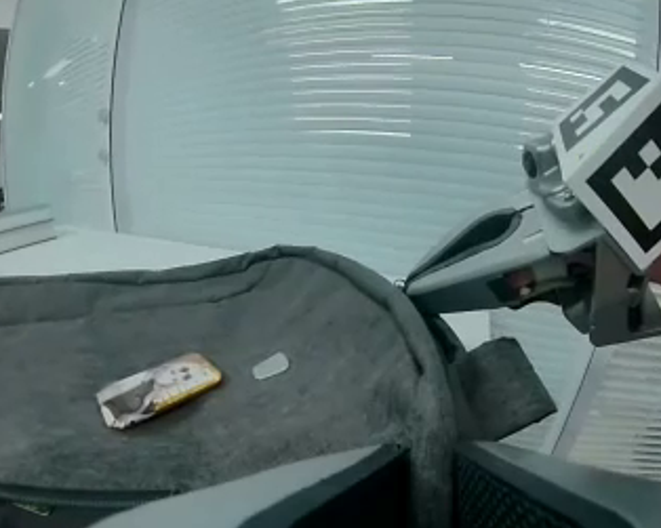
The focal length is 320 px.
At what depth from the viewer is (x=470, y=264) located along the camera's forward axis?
0.174m

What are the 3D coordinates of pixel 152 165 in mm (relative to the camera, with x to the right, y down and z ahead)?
(-414, -225, 724)

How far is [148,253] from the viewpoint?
2.009 feet

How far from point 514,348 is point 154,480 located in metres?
0.232

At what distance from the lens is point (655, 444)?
36.4 centimetres

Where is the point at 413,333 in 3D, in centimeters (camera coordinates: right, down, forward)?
(4.3, 3.7, 16.1)

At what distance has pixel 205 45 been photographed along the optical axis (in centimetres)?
59.7

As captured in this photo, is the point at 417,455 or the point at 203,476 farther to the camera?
the point at 203,476

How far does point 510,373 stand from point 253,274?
23.6 cm

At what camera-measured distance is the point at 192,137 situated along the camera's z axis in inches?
25.76

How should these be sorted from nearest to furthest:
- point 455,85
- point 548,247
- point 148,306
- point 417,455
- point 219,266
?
point 417,455, point 548,247, point 148,306, point 219,266, point 455,85

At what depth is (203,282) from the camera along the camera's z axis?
29.9 cm

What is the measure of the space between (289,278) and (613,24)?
22.10 inches

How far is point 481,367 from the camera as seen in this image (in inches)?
7.62

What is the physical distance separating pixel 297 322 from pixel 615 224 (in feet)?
0.683

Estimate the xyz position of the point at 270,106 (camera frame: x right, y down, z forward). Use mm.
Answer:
(-115, -279, 561)

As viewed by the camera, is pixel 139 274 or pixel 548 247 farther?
pixel 139 274

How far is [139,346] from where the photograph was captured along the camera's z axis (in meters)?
0.219

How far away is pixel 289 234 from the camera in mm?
602

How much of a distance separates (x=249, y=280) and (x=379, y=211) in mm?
283

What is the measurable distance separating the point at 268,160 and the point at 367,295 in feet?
1.462

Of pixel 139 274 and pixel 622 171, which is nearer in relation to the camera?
pixel 622 171

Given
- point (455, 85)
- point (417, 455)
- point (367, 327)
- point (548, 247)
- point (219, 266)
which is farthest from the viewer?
point (455, 85)
